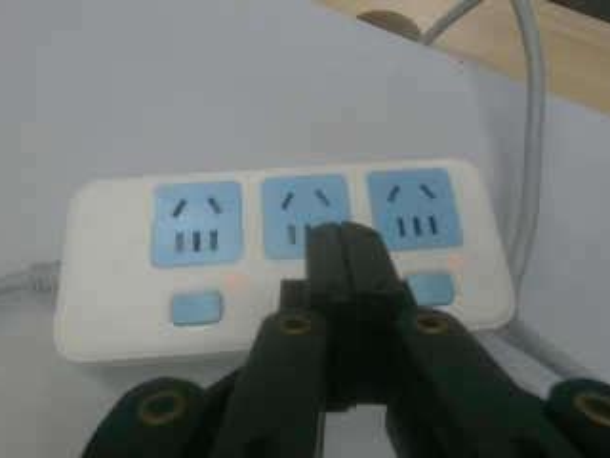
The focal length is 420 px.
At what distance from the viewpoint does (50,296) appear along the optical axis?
0.175 meters

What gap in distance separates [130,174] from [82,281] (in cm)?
6.7

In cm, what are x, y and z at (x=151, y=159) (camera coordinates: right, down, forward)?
(-7.5, -3.4, 20.2)

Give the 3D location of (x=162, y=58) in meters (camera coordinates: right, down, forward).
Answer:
(-0.078, -0.093, 0.225)

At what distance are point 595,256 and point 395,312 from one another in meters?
0.157

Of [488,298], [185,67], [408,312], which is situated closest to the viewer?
[408,312]

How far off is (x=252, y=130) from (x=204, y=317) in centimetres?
10.4

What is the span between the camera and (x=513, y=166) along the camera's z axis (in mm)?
206

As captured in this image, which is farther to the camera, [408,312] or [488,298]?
[488,298]

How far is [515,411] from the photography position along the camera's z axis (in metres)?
0.052

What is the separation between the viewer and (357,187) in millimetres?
165

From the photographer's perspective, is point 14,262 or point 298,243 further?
point 14,262

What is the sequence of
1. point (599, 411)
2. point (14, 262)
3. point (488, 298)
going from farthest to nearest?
point (14, 262), point (488, 298), point (599, 411)

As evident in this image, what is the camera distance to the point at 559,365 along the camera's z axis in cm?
16.5

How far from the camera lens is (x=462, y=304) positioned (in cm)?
14.9

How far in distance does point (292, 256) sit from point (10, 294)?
0.124 m

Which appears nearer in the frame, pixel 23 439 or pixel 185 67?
pixel 23 439

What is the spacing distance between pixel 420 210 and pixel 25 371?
169 millimetres

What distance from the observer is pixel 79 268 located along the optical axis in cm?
15.0

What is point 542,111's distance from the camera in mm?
189

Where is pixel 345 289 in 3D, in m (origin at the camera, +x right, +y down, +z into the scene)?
(0.008, 0.012, 0.084)

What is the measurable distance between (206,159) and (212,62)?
6.1 centimetres

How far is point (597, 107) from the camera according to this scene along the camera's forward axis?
9.78 inches
